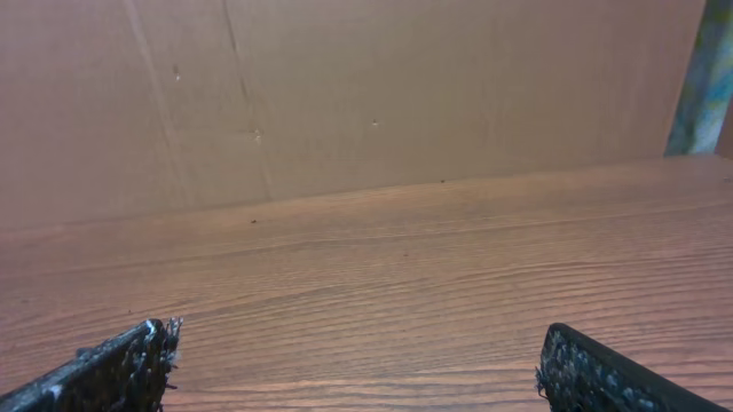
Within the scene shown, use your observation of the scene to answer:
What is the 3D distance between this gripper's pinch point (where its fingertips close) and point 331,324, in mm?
280

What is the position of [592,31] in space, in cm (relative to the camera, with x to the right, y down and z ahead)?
(33.9, -25.5, 54.4)

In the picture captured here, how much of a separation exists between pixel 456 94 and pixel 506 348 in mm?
403

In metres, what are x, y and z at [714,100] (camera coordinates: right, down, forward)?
(0.556, -0.165, 0.585)

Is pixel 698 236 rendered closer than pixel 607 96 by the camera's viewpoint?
Yes

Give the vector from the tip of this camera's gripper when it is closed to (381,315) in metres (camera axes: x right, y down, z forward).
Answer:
(0.018, 0.074, 0.269)

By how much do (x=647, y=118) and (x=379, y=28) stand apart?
45.6 cm

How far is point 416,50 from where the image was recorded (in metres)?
0.558

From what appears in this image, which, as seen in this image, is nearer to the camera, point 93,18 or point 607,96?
point 93,18

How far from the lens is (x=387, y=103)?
0.590 meters

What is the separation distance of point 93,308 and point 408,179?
18.78 inches

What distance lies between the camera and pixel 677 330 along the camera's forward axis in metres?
0.303

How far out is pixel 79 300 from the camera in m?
0.451

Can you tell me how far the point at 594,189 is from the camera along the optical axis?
21.21 inches

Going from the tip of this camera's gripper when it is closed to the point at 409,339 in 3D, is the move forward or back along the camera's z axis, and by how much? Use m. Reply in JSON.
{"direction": "forward", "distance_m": 0.237}

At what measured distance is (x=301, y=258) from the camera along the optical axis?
18.69 inches

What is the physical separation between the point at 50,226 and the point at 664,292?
3.032ft

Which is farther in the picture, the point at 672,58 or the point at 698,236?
the point at 672,58

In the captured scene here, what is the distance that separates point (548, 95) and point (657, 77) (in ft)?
0.550

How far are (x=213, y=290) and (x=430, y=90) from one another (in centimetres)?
42.1

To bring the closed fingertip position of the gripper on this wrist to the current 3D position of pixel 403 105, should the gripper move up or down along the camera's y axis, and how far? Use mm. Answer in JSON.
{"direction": "up", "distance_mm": 192}

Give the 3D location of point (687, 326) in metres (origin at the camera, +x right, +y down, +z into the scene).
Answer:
(0.268, 0.101, 0.304)

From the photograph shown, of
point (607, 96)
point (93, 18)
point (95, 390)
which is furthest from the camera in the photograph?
point (607, 96)

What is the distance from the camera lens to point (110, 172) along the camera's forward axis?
25.10 inches

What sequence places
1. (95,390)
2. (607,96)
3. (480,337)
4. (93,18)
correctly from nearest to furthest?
(95,390), (480,337), (93,18), (607,96)

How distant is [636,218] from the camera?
45.7 centimetres

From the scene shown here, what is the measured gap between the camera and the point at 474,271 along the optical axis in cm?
40.6
